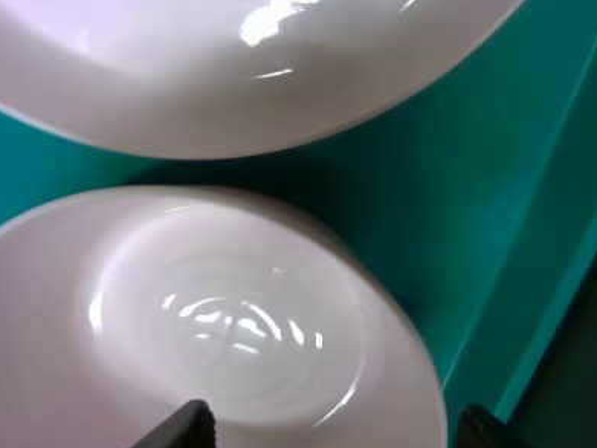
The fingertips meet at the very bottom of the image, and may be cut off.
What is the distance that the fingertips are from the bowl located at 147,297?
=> 6.8 centimeters.
